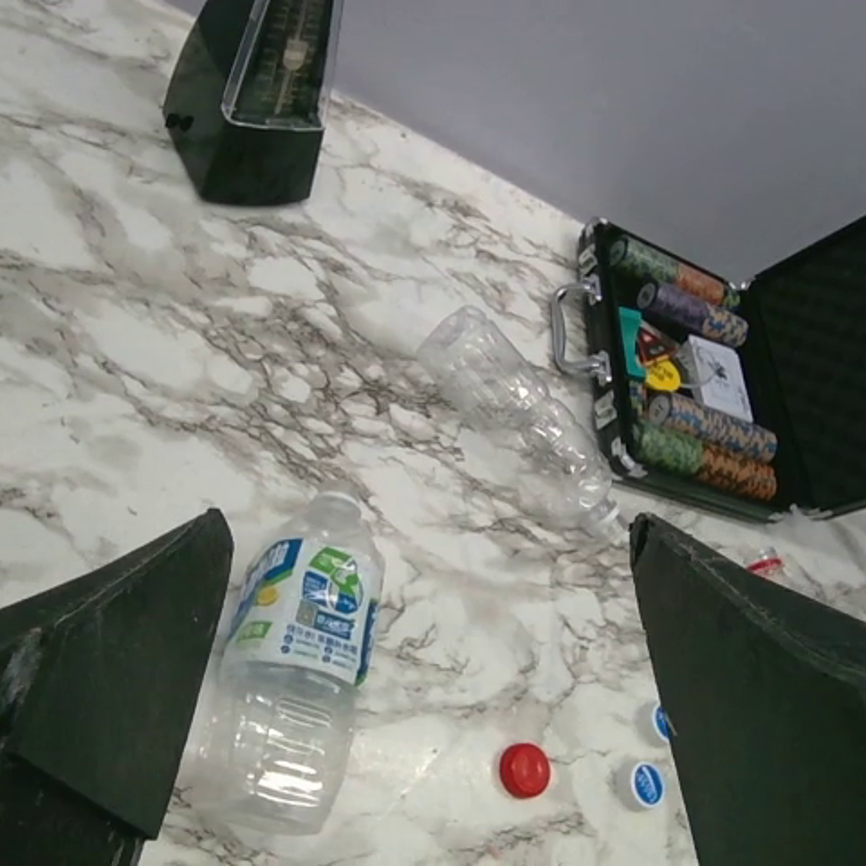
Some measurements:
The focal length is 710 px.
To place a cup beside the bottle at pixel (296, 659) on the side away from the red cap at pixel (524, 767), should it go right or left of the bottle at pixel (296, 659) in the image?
left
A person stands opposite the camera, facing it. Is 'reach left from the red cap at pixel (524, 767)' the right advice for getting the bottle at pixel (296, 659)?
no
